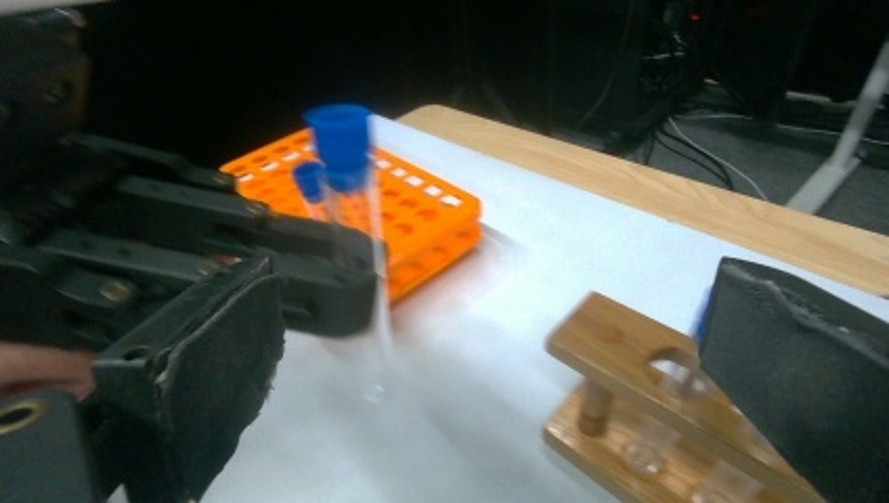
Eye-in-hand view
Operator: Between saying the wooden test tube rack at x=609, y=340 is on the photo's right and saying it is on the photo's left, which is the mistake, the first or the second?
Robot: The second
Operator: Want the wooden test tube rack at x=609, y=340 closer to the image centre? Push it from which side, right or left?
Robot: Right
